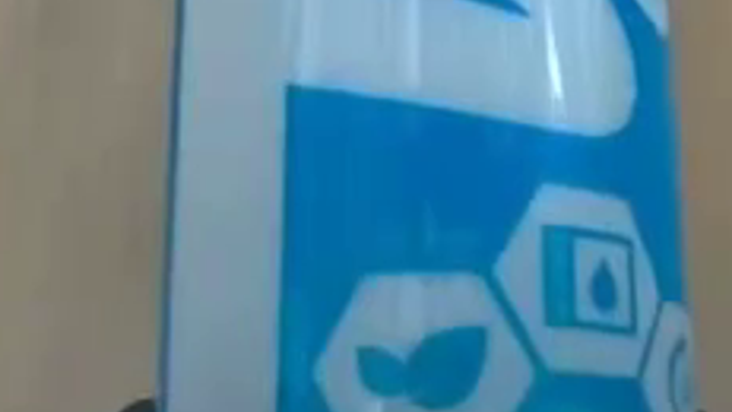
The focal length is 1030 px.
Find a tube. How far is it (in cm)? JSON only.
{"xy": [432, 264], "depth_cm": 7.8}
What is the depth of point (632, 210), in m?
0.08
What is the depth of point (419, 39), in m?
0.08
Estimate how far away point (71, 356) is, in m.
0.12
